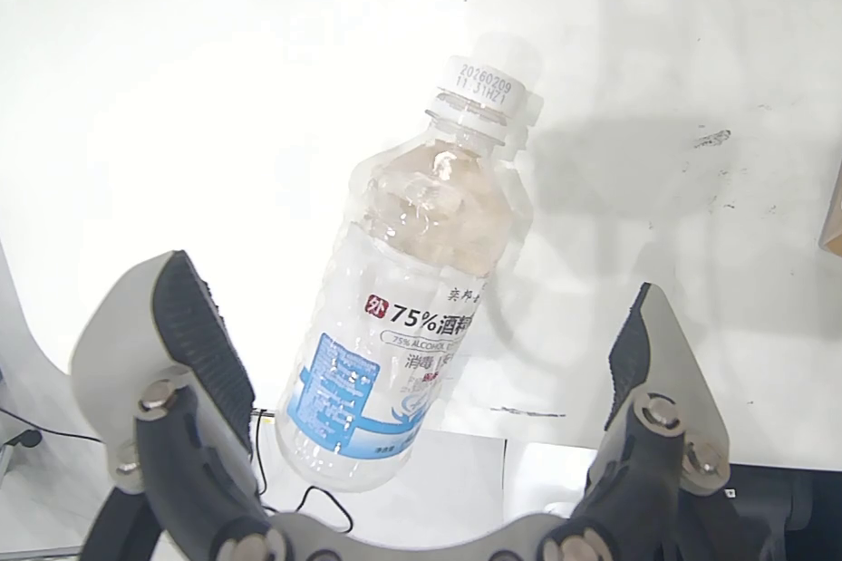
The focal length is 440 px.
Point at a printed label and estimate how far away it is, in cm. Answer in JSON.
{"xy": [392, 321], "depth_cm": 15.1}
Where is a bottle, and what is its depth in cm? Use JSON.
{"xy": [424, 234], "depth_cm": 14.6}
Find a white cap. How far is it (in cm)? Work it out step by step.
Location: (493, 98)
Opposite edges: (439, 81), (517, 112)
Size in pixels = √((517 - 439)² + (112 - 81)²) = 84 px
True size ≈ 2.8 cm
Distance = focal length × true size / size in pixels = 440 × 2.8 / 84 = 14.7 cm
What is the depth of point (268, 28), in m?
0.197
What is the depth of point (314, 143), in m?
0.208
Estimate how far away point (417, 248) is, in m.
0.146
